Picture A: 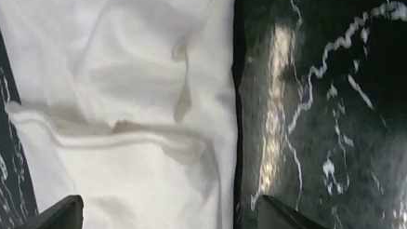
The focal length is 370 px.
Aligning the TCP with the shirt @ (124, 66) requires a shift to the left.
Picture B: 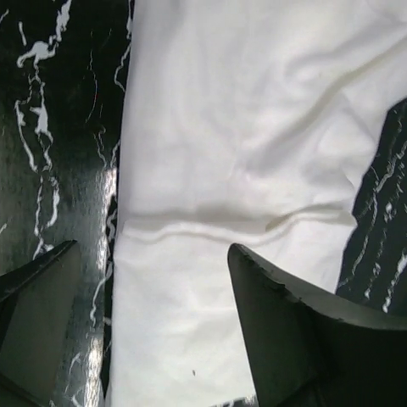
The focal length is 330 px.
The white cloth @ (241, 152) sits 23.7 cm from the camera.
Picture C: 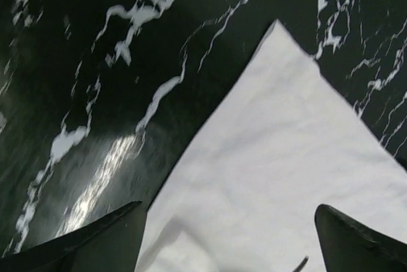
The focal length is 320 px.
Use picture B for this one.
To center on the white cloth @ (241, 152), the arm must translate right.
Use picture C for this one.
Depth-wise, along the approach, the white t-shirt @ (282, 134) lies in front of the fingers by 12.8 cm.
